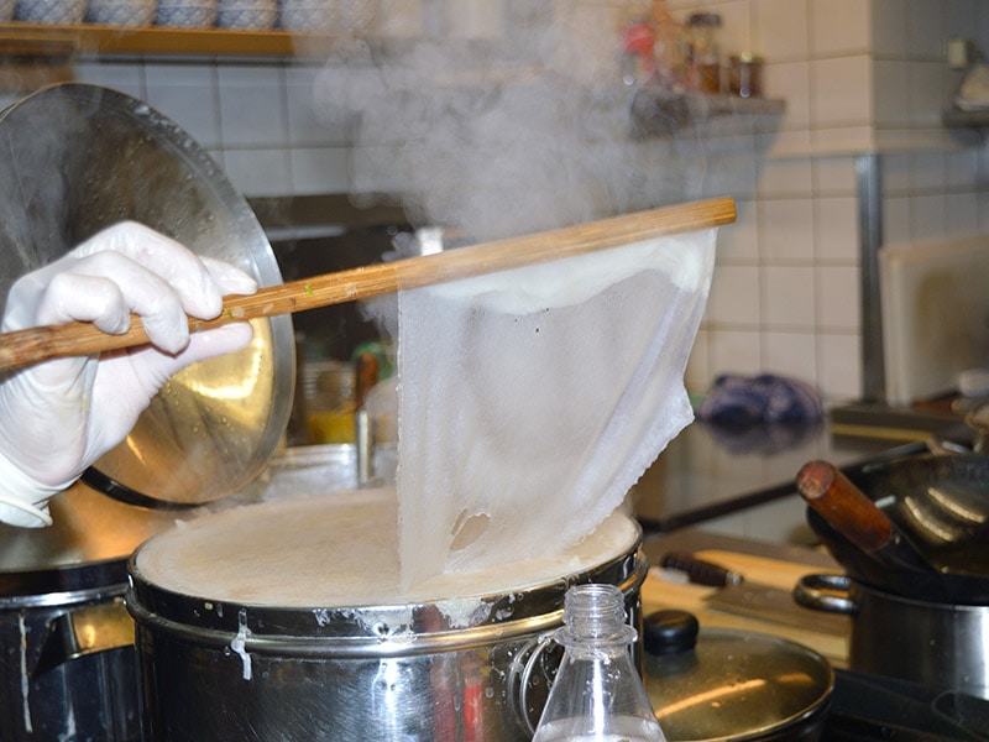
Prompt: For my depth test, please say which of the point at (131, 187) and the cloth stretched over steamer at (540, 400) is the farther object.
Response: the point at (131, 187)

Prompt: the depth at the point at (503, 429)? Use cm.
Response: 126.4 cm

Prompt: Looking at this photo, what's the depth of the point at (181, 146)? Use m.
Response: 1.478 m

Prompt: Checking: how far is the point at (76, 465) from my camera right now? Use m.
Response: 1.334 m

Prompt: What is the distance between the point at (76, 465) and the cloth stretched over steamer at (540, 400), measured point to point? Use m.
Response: 0.348 m

